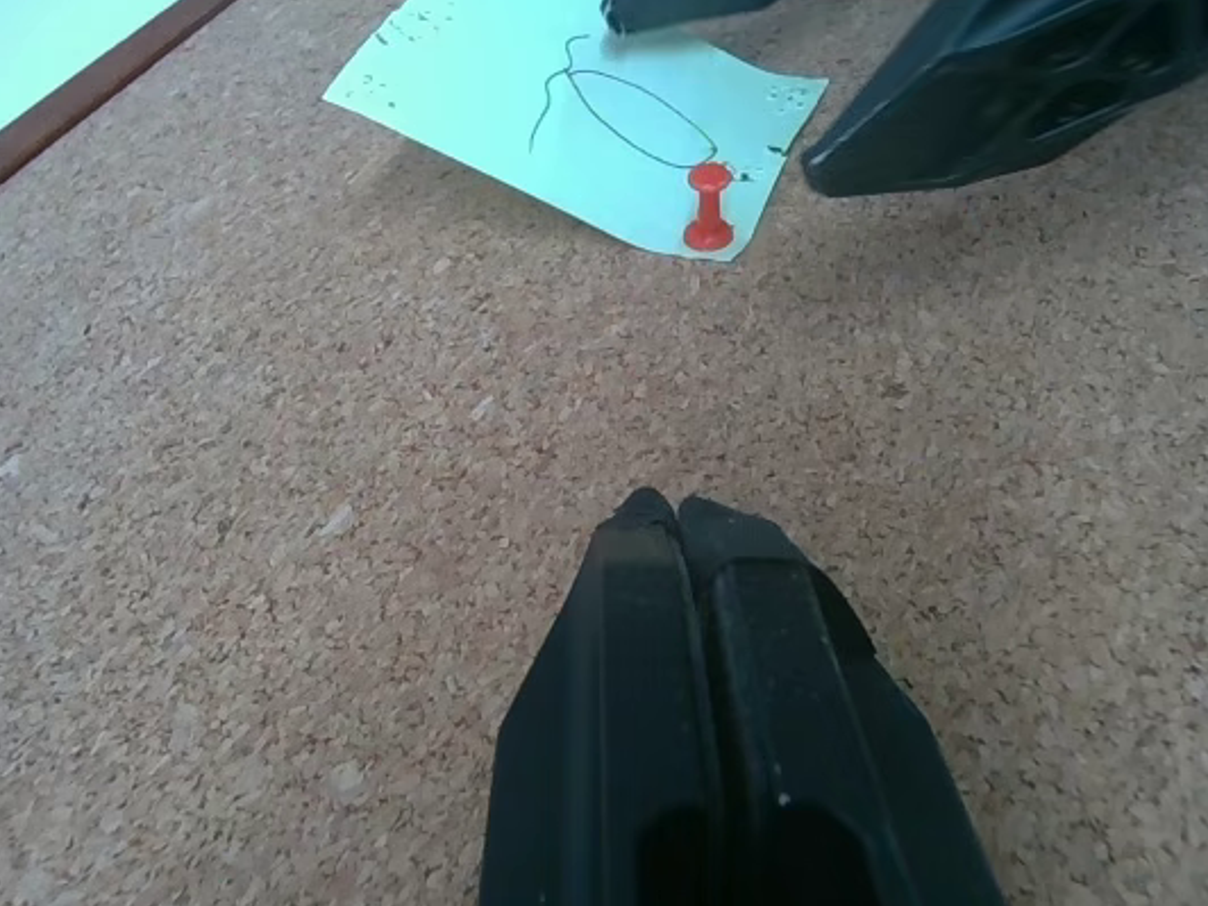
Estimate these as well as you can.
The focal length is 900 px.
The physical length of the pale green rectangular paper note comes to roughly 0.07 m.
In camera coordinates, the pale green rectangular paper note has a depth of 0.16 m.
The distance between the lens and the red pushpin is 0.14 m.
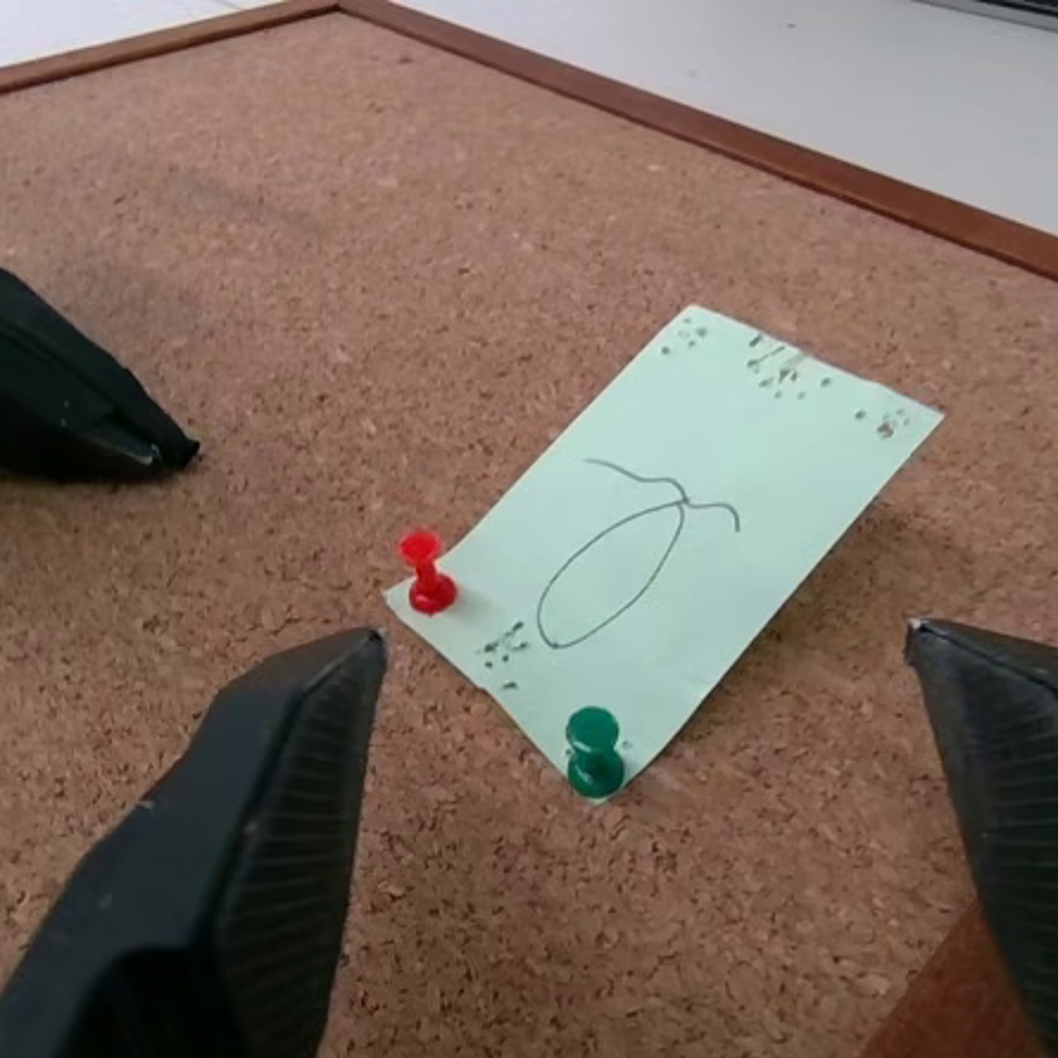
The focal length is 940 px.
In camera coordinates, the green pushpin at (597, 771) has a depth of 0.12 m.
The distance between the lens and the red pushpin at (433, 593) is 0.15 m.
